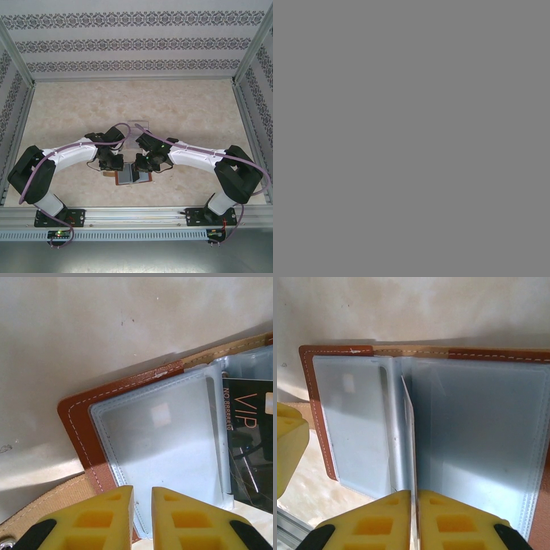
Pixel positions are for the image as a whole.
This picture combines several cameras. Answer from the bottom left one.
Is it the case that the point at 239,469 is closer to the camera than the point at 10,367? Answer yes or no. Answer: No
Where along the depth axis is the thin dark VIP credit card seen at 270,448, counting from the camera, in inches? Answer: Approximately 4.0 inches
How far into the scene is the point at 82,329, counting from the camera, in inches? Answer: Approximately 3.4 inches
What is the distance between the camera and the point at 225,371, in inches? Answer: Approximately 4.1 inches
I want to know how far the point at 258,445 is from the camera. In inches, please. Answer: Approximately 4.2 inches
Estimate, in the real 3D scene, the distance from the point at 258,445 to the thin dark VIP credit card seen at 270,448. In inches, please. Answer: Approximately 0.2 inches
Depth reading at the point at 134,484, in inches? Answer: Approximately 4.5 inches
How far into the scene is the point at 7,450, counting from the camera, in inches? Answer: Approximately 3.8 inches
